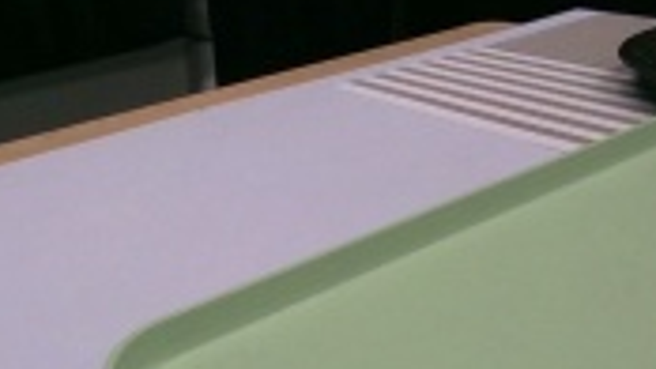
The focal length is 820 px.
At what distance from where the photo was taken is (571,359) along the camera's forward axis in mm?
269

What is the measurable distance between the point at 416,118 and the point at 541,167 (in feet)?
0.43

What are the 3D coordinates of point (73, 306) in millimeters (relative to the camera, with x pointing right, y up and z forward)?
(-100, -48, 312)

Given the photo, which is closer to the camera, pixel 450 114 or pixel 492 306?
pixel 492 306

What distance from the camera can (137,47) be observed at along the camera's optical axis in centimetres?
191.6

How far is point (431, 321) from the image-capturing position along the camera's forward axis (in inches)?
11.46

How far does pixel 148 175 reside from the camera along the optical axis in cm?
44.1

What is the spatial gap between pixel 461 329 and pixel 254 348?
2.85 inches

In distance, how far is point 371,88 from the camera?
0.58 m

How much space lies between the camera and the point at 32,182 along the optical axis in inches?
17.33

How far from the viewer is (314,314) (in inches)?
11.71

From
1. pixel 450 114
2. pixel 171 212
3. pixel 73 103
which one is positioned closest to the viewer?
pixel 171 212

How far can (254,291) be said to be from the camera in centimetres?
29.5

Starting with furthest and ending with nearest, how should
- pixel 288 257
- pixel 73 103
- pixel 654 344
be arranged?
1. pixel 73 103
2. pixel 288 257
3. pixel 654 344

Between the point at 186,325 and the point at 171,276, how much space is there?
59 millimetres

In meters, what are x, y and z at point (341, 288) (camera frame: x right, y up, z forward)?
(0.005, -0.040, 0.314)

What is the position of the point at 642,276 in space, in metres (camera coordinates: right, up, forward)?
(0.118, -0.036, 0.319)

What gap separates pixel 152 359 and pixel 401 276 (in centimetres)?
10.6

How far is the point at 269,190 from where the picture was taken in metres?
0.42

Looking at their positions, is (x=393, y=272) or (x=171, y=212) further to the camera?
(x=171, y=212)

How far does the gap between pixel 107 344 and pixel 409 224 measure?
0.433ft

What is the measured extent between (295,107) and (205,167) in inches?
4.52
